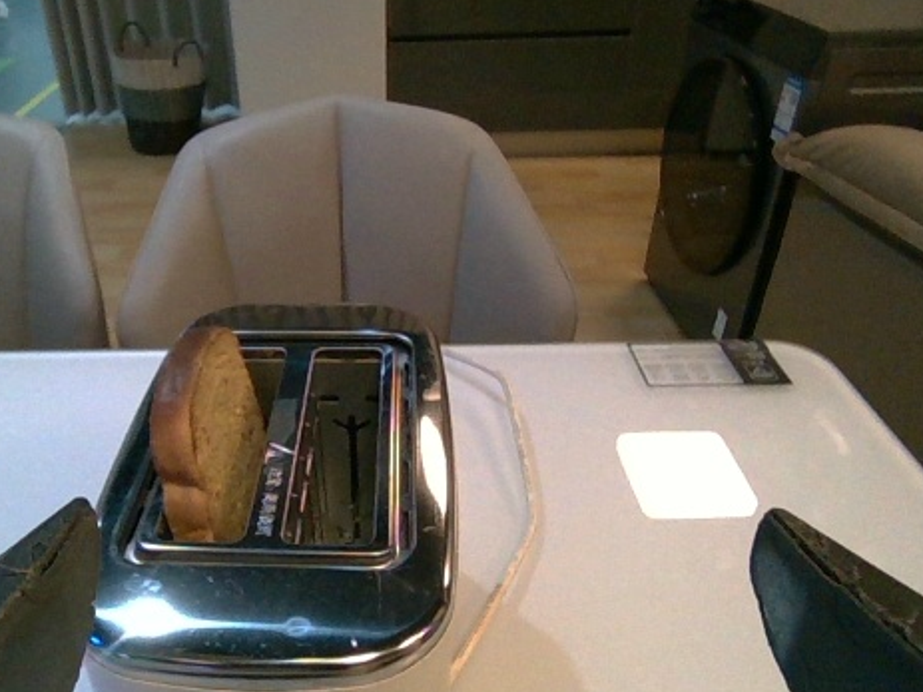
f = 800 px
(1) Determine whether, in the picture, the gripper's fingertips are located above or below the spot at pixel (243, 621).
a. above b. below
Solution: a
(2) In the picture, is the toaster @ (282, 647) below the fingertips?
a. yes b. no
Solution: a
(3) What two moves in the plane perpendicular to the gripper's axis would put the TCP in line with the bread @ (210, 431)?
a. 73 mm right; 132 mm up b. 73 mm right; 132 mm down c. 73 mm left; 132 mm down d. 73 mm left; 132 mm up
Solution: c
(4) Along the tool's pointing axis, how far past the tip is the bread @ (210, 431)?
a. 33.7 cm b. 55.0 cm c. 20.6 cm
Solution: c
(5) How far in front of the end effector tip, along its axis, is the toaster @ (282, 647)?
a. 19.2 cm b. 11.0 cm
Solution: b
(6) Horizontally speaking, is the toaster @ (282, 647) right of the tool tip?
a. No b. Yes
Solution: a
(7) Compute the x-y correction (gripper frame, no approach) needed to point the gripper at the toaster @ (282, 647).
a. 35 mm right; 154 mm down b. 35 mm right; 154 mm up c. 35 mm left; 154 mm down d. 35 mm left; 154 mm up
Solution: c
